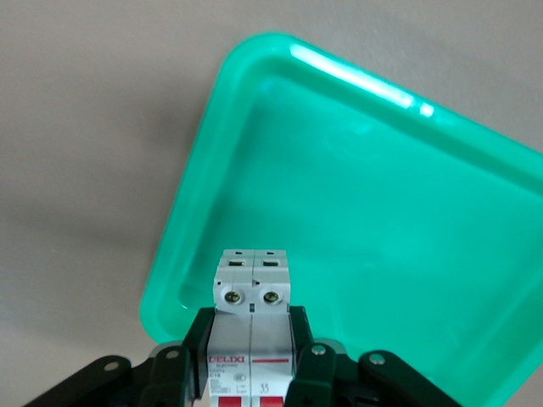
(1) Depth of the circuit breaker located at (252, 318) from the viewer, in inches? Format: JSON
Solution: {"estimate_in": 5.8}
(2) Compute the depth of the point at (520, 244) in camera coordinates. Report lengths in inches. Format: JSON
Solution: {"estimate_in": 10.5}
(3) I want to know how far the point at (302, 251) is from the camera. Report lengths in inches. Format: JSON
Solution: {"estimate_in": 10.8}
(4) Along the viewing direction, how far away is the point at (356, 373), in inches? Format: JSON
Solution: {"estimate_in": 4.3}
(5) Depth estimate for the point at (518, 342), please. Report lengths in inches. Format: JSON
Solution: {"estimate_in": 10.8}
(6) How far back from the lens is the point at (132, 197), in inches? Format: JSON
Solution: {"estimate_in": 10.4}
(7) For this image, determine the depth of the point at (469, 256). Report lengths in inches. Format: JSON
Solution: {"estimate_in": 10.7}
